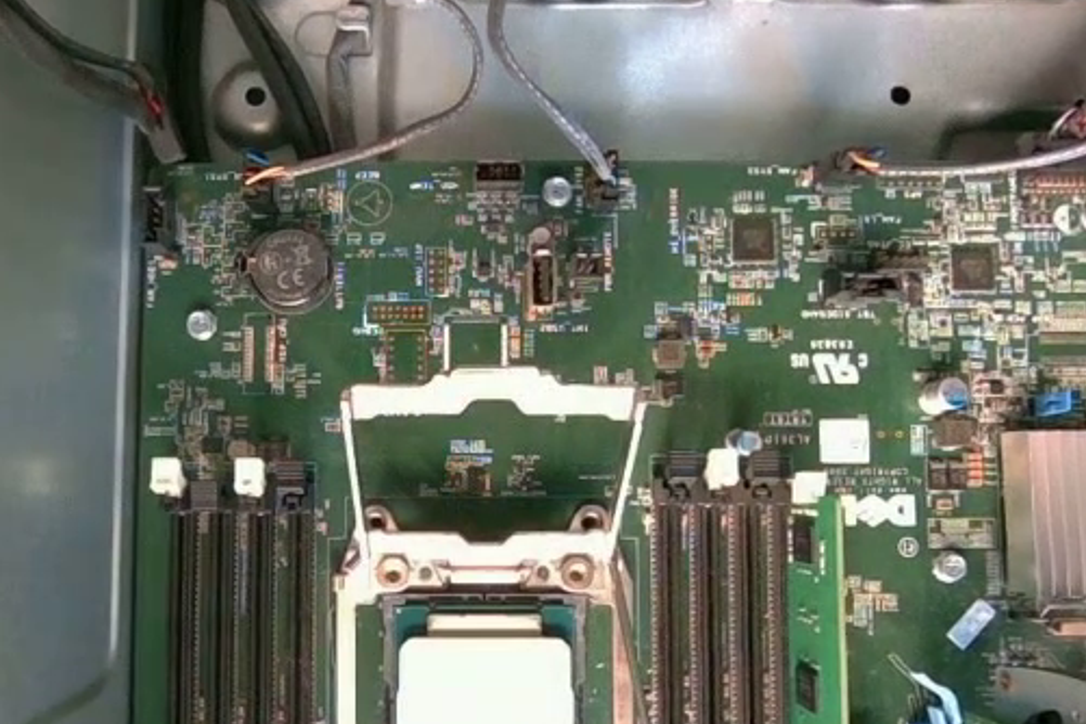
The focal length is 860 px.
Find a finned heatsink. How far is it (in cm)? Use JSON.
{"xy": [1067, 521], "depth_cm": 20.9}
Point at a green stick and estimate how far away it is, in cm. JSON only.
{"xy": [813, 692], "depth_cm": 19.9}
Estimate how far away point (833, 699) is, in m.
0.191
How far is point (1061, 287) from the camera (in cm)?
22.5
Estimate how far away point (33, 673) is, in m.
0.176
